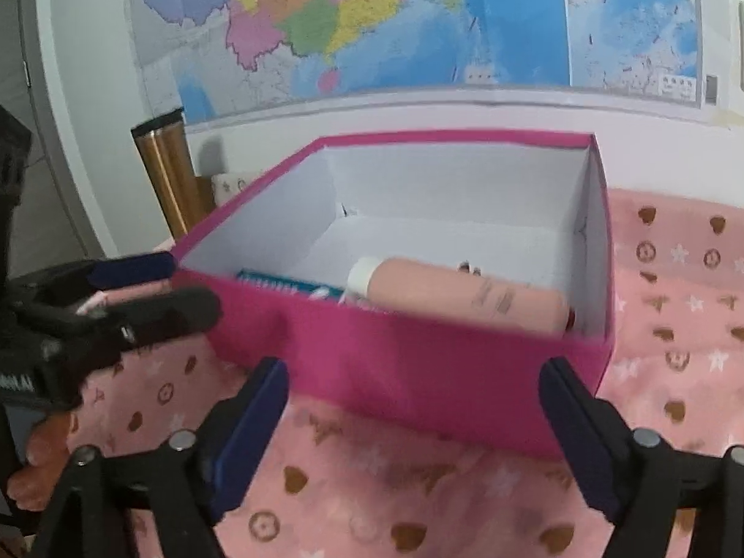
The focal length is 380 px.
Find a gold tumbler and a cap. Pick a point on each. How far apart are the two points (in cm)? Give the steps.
Gold tumbler: at (183, 195), depth ≈ 47.0 cm
Cap: at (360, 273), depth ≈ 29.9 cm
Offset in the image plane ≈ 31.0 cm
Depth offset = 47.0 - 29.9 = 17.1 cm
Straight-line distance = √(offset in the image plane² + depth offset²) = √(31.0² + 17.1²) = 35.4 cm
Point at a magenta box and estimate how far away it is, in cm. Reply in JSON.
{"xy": [517, 204], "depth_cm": 36.1}
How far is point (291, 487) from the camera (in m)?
0.19
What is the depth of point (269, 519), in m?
0.17
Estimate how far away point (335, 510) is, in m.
0.18
